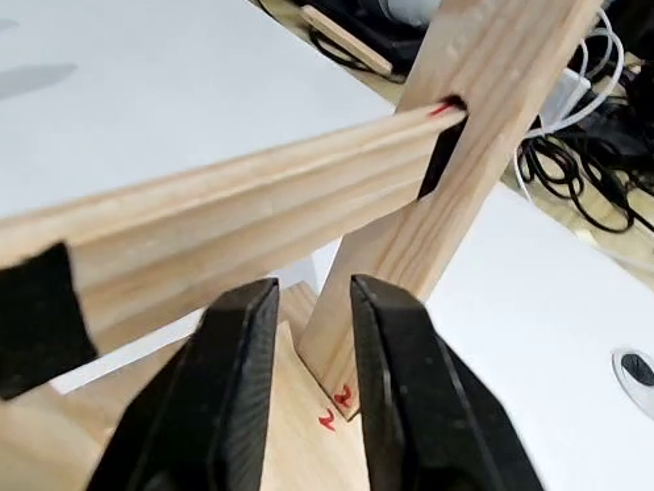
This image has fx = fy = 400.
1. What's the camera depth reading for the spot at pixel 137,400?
About 6.3 centimetres.
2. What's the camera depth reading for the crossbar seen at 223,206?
About 7.7 centimetres.
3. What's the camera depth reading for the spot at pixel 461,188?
About 12.9 centimetres.
